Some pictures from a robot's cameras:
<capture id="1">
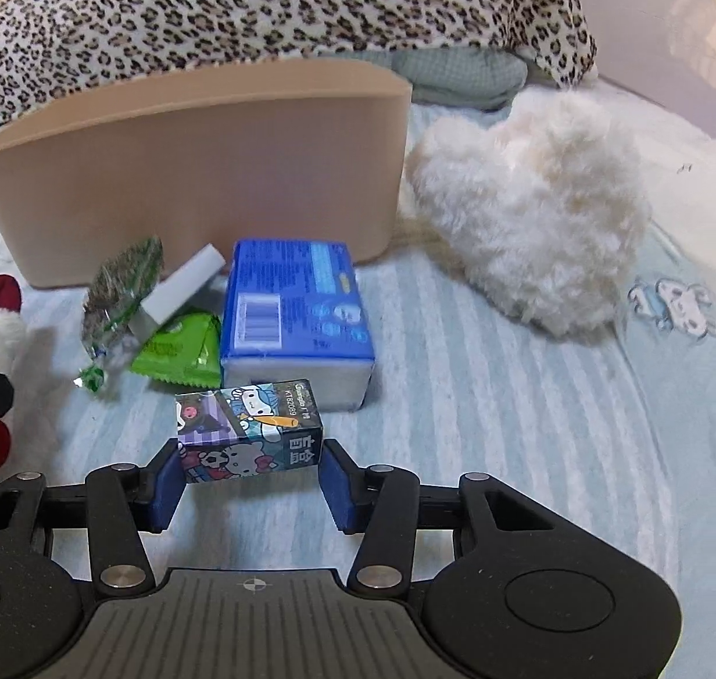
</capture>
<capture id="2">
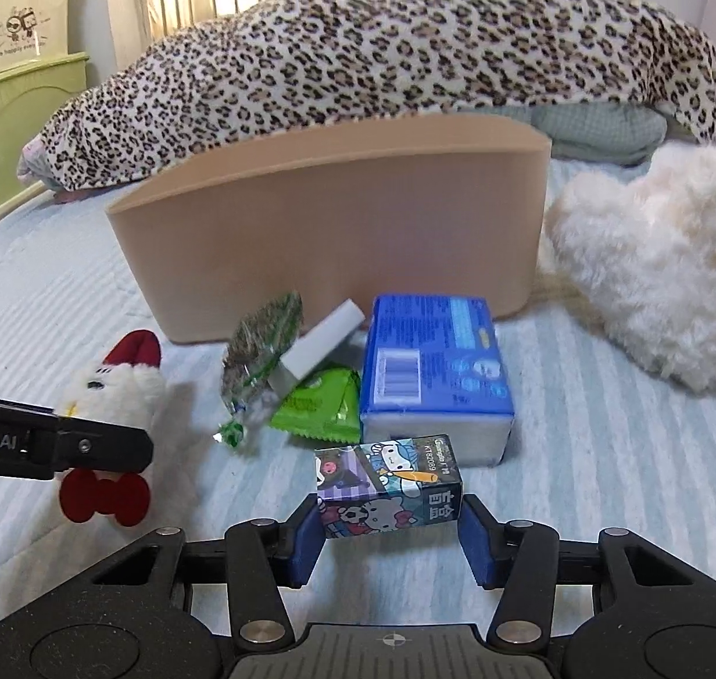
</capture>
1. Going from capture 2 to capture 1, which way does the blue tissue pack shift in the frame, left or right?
left
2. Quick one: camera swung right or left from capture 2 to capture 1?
right
